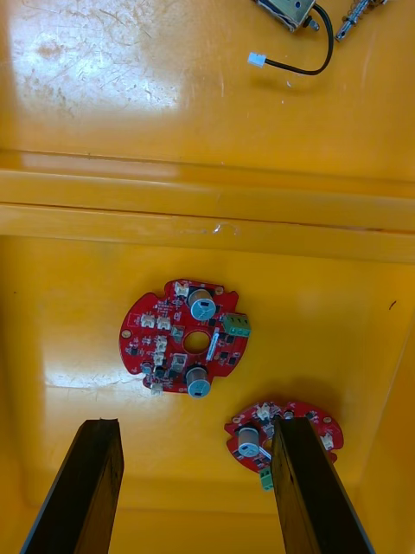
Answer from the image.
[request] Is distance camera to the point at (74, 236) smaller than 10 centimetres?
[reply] no
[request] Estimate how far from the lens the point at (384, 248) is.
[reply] The camera is 16.2 centimetres from the point at (384, 248).
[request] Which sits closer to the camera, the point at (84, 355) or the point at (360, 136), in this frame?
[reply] the point at (360, 136)
